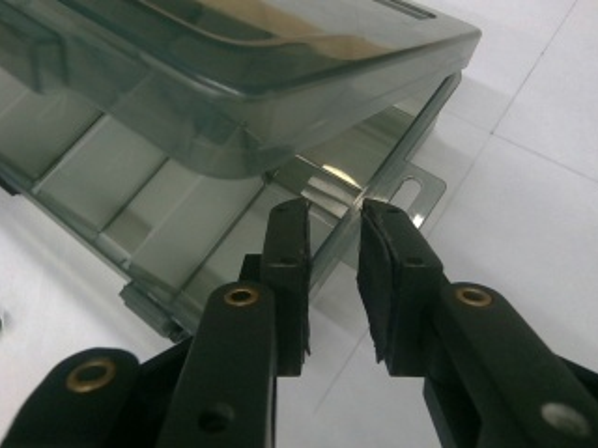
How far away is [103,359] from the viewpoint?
6.3cm

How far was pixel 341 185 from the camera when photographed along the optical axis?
173 millimetres

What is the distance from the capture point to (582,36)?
0.189 meters

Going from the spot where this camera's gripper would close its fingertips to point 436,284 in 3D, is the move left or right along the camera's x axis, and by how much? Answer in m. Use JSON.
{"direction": "right", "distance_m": 0.017}

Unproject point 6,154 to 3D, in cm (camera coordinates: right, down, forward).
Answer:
(-12.5, -3.0, 17.3)

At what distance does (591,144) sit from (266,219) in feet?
0.462

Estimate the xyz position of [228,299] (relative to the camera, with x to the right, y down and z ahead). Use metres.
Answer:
(-0.013, 0.014, 0.073)

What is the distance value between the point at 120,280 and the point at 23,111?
0.270ft

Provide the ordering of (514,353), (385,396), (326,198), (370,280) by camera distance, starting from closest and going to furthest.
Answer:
(514,353) < (370,280) < (385,396) < (326,198)

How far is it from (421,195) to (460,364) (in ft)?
0.245

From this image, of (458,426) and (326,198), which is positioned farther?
(326,198)

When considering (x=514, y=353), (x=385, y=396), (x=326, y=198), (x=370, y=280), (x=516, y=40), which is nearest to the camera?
(x=514, y=353)

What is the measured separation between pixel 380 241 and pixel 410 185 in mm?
52

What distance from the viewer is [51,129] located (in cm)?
18.5

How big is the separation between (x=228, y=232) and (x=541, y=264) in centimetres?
12.4

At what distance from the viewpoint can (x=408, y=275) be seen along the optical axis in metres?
0.077

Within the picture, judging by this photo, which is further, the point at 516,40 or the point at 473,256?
the point at 516,40

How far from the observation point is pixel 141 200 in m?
0.182

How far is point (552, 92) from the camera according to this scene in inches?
7.10

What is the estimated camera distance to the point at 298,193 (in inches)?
6.86

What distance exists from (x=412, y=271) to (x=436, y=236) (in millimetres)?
92

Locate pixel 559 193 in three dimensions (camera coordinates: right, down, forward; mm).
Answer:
(106, -13, 163)

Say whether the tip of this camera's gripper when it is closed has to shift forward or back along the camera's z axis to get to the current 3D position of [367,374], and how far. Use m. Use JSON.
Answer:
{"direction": "forward", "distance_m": 0.035}

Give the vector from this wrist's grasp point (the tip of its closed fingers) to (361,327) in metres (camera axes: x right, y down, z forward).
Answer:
(0.014, 0.031, 0.041)

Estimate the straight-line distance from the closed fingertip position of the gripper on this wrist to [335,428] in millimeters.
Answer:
70

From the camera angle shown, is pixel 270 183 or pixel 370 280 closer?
pixel 370 280

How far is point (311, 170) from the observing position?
17.7 centimetres
